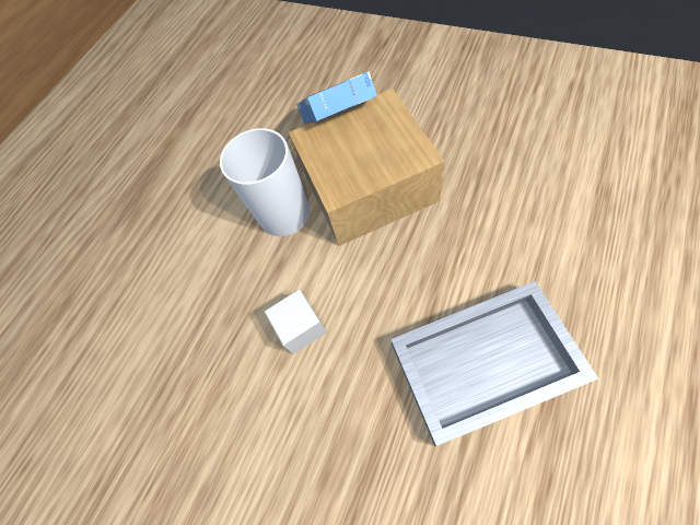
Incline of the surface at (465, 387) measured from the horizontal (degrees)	0°
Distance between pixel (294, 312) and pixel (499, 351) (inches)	6.5 inches
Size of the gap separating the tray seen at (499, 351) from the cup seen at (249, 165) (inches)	5.8 inches
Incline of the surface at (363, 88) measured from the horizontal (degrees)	48°
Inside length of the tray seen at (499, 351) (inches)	4.2 inches
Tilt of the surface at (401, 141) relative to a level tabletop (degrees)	0°
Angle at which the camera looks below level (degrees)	64°
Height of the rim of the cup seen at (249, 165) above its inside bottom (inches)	3.2 inches
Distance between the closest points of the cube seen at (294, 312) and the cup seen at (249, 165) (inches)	2.9 inches
